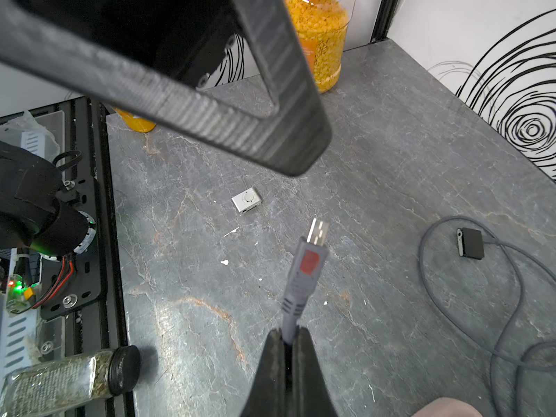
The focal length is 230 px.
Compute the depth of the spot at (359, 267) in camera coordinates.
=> 328mm
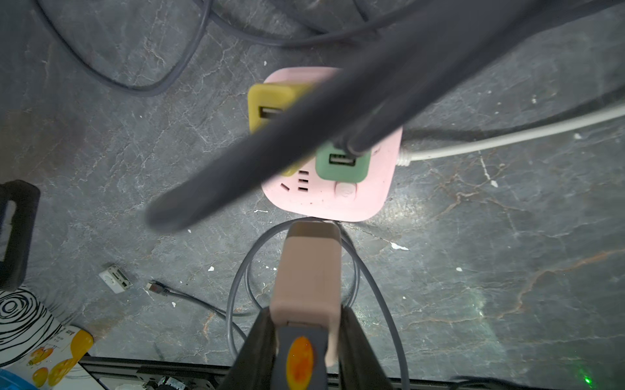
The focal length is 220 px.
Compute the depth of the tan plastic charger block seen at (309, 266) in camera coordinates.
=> 87mm
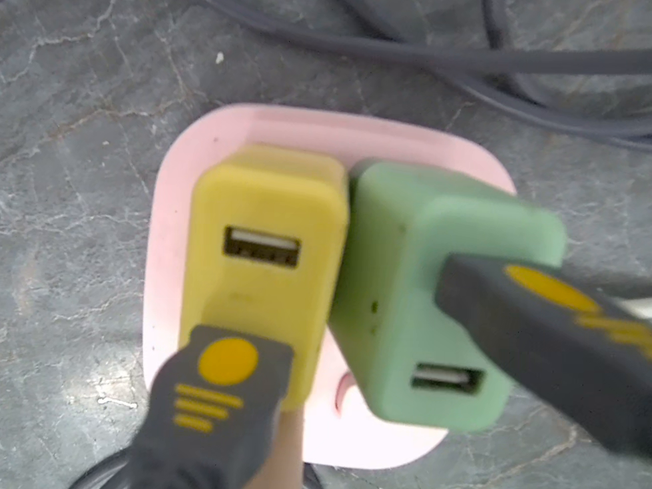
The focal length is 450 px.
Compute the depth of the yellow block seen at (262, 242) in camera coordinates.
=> 81mm
